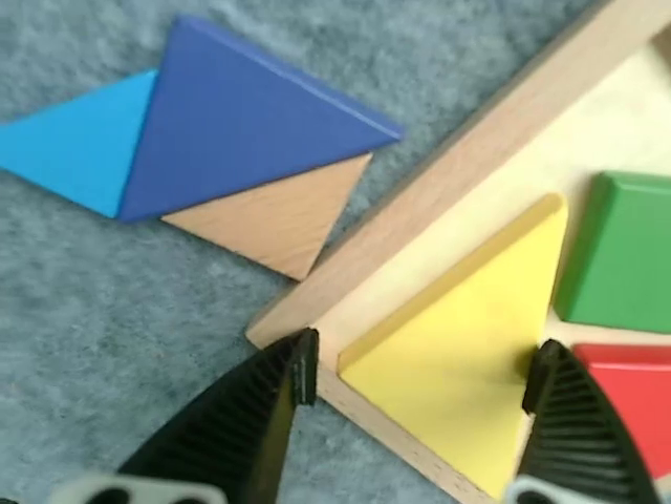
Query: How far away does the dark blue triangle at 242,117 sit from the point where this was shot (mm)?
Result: 91
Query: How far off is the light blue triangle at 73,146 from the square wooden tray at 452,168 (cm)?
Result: 7.6
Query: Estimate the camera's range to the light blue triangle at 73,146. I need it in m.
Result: 0.095
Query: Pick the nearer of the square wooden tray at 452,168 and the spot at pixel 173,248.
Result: square wooden tray at 452,168
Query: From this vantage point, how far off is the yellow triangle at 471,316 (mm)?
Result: 111
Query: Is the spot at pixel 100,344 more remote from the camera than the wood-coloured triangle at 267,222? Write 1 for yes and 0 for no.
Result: 1
